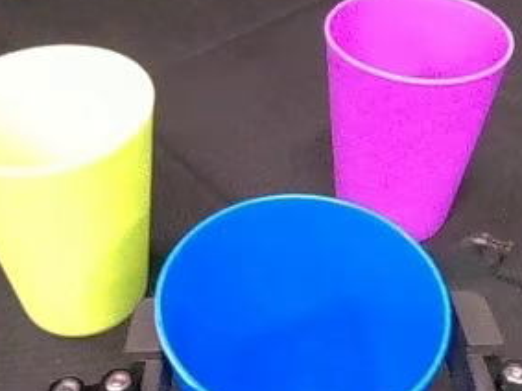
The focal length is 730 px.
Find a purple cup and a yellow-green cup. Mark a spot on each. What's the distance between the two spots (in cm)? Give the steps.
Purple cup: pixel (412, 109), depth ≈ 22.8 cm
Yellow-green cup: pixel (47, 185), depth ≈ 19.2 cm
Offset across the image ≈ 10.6 cm
Depth offset = 22.8 − 19.2 = 3.6 cm
Total distance = √(offset across the image² + depth offset²) = √(10.6² + 3.6²) = 11.2 cm
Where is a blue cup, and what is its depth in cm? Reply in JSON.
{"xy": [305, 321], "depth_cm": 19.5}
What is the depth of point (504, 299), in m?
0.258
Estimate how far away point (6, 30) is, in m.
0.407
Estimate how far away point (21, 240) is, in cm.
20.9
